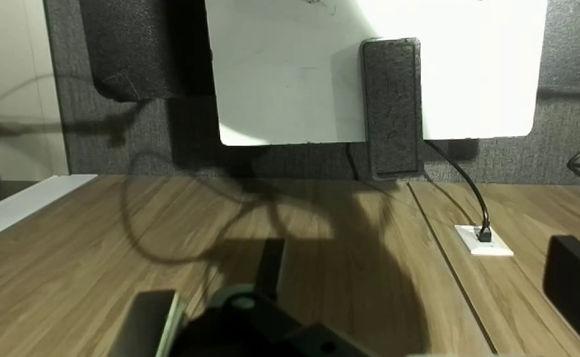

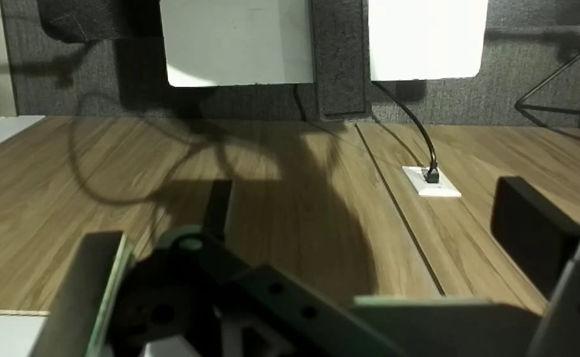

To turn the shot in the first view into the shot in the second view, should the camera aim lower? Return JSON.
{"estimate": "yes"}
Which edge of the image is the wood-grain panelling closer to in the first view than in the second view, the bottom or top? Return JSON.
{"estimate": "bottom"}
